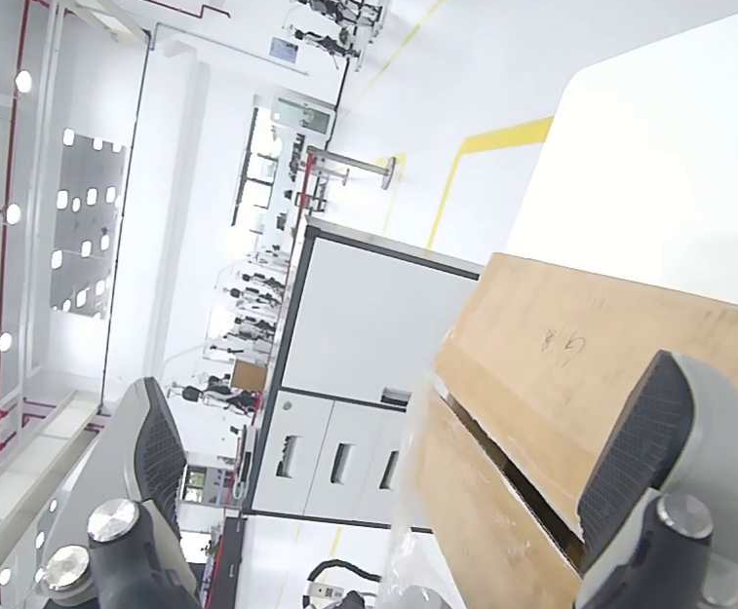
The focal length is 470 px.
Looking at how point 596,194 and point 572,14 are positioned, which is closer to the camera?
point 596,194

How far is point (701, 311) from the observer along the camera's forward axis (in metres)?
0.203

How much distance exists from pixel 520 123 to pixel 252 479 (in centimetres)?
191.9

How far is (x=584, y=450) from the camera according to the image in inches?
9.18

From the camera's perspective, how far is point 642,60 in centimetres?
54.5

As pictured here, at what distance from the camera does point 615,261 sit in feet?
1.685

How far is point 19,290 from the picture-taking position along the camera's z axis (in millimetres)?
6031

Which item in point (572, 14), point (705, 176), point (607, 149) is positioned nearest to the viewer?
point (705, 176)

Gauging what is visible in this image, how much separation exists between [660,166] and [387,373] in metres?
0.694

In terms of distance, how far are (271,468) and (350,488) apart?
190mm

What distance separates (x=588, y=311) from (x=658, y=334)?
0.056 m

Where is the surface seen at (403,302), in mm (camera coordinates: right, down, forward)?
(69, 7, 1016)

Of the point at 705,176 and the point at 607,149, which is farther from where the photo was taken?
the point at 607,149

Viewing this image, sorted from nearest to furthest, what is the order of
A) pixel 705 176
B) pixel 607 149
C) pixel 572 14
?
pixel 705 176 < pixel 607 149 < pixel 572 14

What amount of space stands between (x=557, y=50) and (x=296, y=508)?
7.004 ft

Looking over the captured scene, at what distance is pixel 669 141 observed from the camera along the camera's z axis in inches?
18.70

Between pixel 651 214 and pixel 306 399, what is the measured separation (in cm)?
74.7

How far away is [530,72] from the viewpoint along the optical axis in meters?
2.231

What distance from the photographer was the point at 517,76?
234.6cm

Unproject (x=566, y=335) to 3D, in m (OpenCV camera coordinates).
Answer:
(0.121, 0.022, 0.285)

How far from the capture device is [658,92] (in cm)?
50.5

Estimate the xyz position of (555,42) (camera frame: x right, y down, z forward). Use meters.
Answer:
(0.838, -1.179, 2.102)
